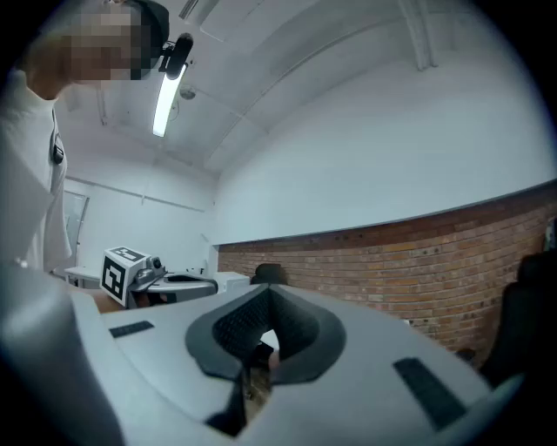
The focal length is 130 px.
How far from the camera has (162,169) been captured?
80.22 inches

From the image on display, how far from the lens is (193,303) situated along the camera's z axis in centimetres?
6.9

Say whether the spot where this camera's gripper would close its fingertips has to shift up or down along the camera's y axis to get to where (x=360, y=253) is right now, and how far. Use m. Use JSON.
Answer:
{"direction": "down", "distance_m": 0.182}

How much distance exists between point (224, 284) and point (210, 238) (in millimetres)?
1580

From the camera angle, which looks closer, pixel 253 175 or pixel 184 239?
pixel 253 175

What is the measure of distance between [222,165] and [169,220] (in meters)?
1.602

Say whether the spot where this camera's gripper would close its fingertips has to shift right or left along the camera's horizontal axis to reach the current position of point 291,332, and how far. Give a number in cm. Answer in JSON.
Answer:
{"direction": "right", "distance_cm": 1.8}

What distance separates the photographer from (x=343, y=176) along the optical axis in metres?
0.942

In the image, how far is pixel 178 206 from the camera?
2.231m

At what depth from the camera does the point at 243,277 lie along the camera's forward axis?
1.441 m

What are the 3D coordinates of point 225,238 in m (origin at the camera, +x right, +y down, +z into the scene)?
(-0.833, 0.274, 2.105)

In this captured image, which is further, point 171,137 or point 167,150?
point 167,150

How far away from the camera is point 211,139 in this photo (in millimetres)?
2035

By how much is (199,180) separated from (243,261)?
82.00 inches

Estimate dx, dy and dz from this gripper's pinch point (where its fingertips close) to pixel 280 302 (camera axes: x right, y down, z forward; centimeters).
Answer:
(1.1, 0.9, -1.5)

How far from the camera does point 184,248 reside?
2.170 metres

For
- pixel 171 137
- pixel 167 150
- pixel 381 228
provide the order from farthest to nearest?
1. pixel 167 150
2. pixel 171 137
3. pixel 381 228

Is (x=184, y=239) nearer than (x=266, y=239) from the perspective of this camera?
No

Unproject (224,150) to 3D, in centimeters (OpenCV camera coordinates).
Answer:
(-98.0, -137.9, 226.5)

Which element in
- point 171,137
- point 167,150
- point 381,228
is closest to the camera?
point 381,228

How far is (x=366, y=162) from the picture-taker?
0.821 m

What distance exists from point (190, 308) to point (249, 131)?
2.430 m

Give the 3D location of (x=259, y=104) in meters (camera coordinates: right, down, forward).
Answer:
(-0.223, -1.623, 1.469)

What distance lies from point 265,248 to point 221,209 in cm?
139.3

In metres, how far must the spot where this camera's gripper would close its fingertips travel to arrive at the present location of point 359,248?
1.022

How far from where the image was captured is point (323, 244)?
3.622 ft

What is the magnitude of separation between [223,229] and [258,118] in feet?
6.241
